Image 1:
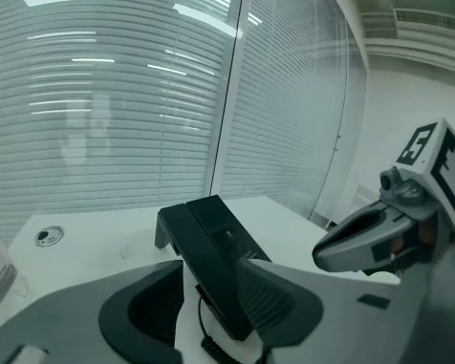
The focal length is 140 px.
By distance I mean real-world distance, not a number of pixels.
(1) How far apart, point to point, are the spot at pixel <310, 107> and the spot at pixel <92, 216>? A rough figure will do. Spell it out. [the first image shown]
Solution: Ninety-six centimetres.
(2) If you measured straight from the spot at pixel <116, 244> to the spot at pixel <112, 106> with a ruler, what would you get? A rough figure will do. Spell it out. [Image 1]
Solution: Thirty centimetres.
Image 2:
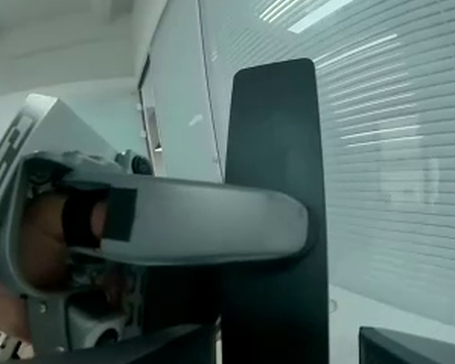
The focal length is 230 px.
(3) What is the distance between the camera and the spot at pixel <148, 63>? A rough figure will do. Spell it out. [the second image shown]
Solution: Two hundred thirty-four centimetres.
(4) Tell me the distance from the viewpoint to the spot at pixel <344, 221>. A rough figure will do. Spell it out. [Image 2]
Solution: Fifty-two centimetres.
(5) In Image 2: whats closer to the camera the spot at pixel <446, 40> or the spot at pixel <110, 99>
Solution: The spot at pixel <446, 40>.
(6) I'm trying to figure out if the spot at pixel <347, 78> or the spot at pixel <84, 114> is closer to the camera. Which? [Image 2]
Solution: The spot at pixel <347, 78>.
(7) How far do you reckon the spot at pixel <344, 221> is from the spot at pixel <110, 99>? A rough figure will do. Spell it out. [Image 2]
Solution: Three hundred twelve centimetres.
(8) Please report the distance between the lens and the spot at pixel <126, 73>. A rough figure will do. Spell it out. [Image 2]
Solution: Two hundred eighty-nine centimetres.
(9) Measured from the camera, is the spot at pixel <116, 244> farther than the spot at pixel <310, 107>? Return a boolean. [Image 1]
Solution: False
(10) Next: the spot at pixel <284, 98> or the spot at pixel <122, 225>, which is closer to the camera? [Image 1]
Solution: The spot at pixel <122, 225>.
